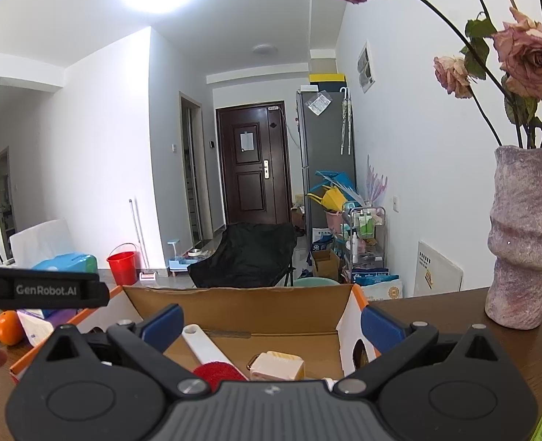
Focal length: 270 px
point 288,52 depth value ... 3.3 m
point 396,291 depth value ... 1.4 m
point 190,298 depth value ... 0.3 m
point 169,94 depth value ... 2.7 m
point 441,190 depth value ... 0.9 m
